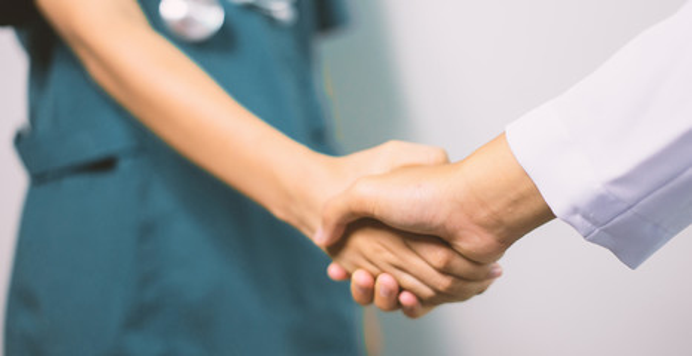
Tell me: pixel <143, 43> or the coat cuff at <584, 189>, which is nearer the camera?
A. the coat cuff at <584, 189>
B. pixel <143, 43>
A. the coat cuff at <584, 189>
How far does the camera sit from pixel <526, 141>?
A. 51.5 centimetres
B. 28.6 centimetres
A. 51.5 centimetres
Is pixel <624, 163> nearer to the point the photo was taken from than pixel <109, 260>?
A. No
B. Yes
B. Yes
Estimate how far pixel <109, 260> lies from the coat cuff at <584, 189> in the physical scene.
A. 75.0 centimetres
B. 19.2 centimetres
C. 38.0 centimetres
C. 38.0 centimetres
